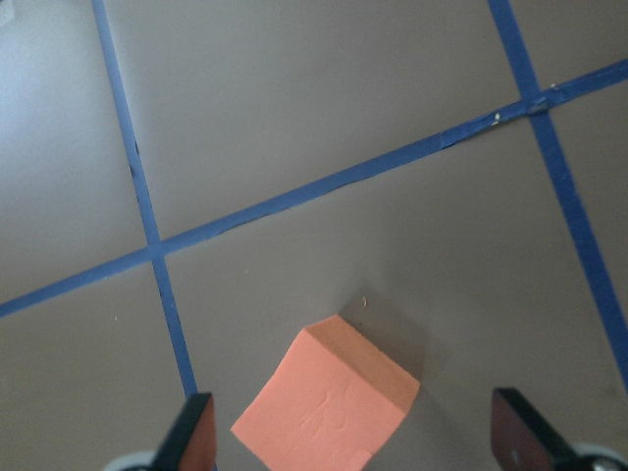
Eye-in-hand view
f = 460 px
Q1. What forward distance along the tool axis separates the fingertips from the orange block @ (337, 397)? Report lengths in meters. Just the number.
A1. 0.039

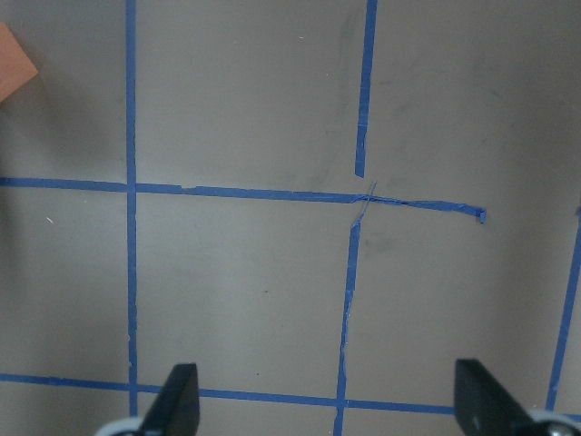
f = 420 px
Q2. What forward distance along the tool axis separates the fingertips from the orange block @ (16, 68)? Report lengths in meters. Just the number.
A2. 0.270

